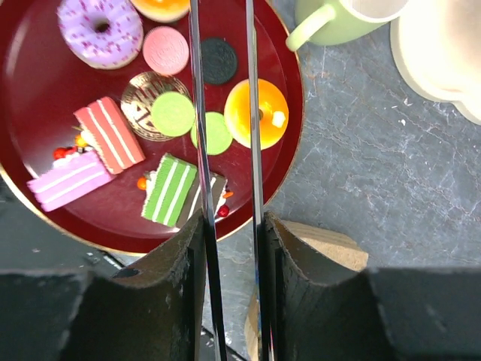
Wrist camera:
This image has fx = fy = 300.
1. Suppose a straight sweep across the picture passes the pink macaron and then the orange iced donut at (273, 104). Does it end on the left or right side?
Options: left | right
right
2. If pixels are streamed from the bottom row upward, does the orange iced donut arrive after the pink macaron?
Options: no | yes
no
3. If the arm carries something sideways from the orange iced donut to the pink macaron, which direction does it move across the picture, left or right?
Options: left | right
left
